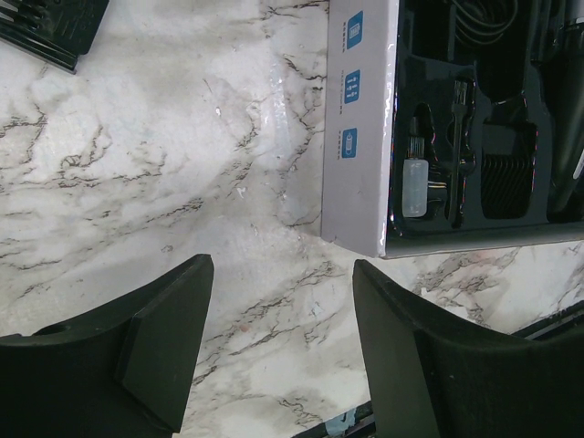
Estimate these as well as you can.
How far away from the viewer does the brush located at (459,137) sit? Round it.

8 inches

The surface at (50,26) is how far from the small bottle located at (415,187)? Round it.

7 inches

Depth to the small bottle located at (415,187), please. Round it.

8 inches

7 inches: is the guard located at (506,173) farther than that from the camera?

yes

